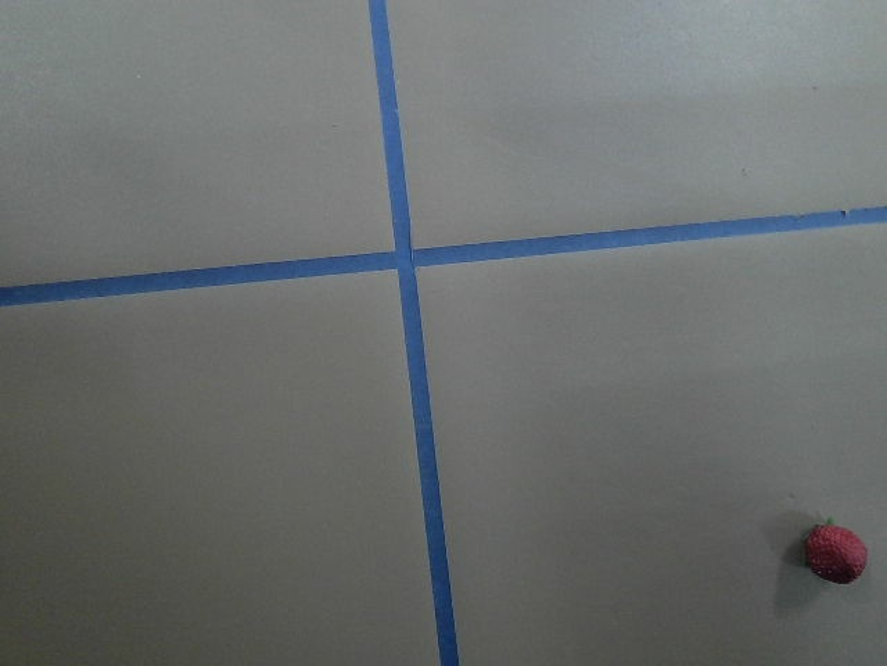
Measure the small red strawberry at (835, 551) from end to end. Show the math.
Physical size ≈ 2.9 cm
Edge pixels: (823, 578), (847, 529)
Size in the image = √((847 - 823)² + (578 - 529)²) = 55 px
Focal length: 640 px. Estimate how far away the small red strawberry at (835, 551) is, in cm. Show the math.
Distance = focal length · physical size / size in the image = 640 · 2.9 / 55 = 33.7 cm
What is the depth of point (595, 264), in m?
0.37
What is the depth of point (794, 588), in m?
0.36
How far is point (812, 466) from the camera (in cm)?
37.0
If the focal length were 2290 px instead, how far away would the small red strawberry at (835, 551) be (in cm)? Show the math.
Distance = focal length · physical size / size in the image = 2290 · 2.9 / 55 = 120.7 cm
